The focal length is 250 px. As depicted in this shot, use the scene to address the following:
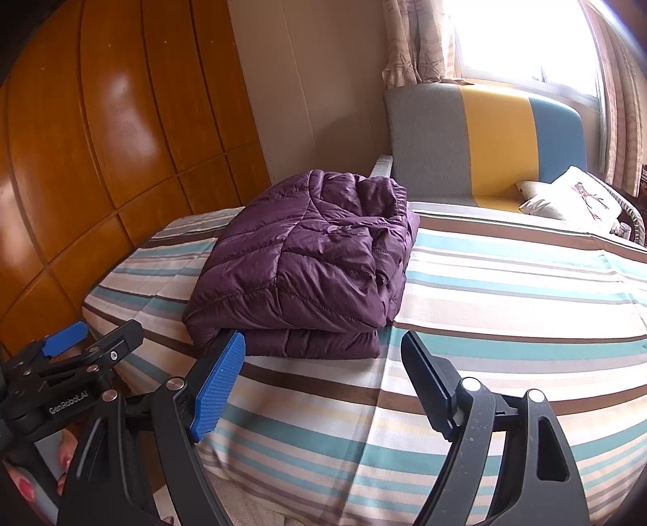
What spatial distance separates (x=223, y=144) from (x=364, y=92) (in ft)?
2.86

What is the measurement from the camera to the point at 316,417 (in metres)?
0.20

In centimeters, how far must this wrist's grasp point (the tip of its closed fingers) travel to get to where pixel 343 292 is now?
10.1

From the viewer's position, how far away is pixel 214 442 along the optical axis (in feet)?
0.59

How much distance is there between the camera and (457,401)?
6.3 centimetres

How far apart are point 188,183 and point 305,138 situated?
77.7 centimetres

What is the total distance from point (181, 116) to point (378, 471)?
1.46 metres

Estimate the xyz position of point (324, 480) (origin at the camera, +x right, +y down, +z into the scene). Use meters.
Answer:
(0.000, 0.165, 0.146)

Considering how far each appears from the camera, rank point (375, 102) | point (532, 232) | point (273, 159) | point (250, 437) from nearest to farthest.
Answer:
point (250, 437)
point (532, 232)
point (375, 102)
point (273, 159)

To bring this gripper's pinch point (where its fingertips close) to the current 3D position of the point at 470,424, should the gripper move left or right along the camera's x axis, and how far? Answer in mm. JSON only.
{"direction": "right", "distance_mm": 39}

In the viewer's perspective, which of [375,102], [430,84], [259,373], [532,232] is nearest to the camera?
[259,373]

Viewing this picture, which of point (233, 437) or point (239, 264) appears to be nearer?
point (233, 437)

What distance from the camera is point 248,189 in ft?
4.96

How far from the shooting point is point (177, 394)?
0.212 feet

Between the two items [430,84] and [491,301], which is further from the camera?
[430,84]

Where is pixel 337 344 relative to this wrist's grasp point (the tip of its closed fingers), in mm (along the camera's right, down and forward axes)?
(12, 35, 109)

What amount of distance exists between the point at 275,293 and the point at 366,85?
1397 mm

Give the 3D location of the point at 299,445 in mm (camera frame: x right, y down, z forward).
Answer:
(-21, 148, 175)

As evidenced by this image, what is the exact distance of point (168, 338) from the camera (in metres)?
0.32

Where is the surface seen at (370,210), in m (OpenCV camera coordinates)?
(0.067, -0.090, 0.348)

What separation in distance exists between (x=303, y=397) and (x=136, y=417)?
18.1cm

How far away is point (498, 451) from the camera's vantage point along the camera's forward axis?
0.399ft

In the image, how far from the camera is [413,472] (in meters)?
0.14

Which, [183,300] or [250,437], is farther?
[183,300]

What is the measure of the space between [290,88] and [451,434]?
66.88 inches

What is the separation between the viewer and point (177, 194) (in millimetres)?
1028

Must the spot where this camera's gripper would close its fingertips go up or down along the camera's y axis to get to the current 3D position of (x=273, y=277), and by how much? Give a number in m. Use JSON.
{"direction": "up", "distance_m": 0.031}
